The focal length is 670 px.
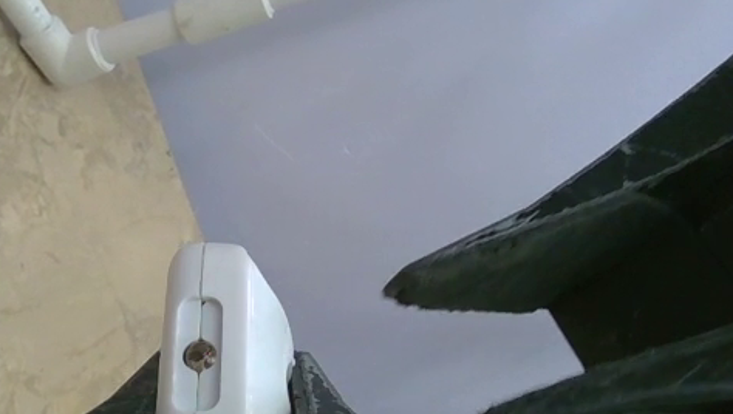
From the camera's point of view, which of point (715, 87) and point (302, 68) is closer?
point (715, 87)

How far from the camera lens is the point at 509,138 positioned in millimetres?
740

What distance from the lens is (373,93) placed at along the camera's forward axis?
2.400 ft

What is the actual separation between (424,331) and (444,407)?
10.2 centimetres

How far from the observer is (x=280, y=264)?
0.77m

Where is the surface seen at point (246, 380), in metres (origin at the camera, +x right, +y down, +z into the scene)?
(-0.018, 0.026, 0.096)

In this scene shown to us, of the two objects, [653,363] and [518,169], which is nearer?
[653,363]

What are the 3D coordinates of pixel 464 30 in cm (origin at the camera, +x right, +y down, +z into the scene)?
(9.7, -18.1, 71.7)

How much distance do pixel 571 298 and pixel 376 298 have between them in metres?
0.57

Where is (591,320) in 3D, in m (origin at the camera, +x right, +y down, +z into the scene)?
(0.068, 0.035, 0.214)

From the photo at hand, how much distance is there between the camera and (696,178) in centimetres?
18.8

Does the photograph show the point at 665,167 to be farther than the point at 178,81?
No

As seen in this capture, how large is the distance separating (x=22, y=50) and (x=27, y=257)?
16.2 centimetres

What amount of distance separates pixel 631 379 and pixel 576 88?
0.61 meters

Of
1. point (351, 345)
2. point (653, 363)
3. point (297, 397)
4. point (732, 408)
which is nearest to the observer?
point (297, 397)

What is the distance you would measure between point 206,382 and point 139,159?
542mm

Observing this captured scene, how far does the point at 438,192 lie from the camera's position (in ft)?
2.47

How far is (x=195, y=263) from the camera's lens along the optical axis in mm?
107

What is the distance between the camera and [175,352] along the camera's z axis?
3.84 inches

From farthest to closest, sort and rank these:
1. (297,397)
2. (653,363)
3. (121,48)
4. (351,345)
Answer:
(351,345) > (121,48) > (653,363) > (297,397)

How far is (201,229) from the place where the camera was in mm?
764

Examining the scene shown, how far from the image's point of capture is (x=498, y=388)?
0.80m
